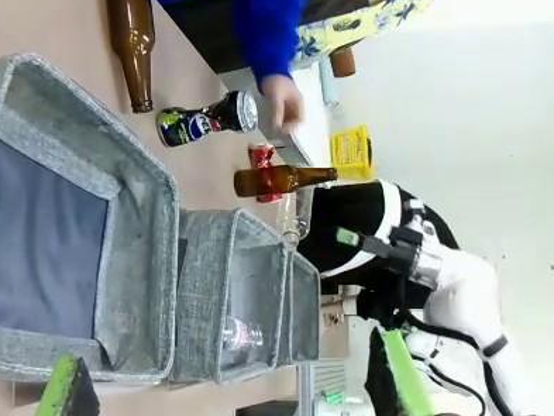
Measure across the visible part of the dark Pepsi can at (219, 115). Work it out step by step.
Real size: about 13.9 cm
Endpoints: (156, 129), (257, 107)
Size in pixels = sqrt((257 - 156)^2 + (129 - 107)^2) = 103 px
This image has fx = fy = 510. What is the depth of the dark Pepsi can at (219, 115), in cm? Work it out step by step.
Depth = focal length * real size / size in pixels = 510 * 13.9 / 103 = 68.8 cm
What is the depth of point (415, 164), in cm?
332.5
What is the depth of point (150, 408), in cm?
61.0
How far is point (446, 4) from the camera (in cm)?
182.0
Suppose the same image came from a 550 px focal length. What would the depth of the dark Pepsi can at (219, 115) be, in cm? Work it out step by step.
Depth = focal length * real size / size in pixels = 550 * 13.9 / 103 = 74.2 cm
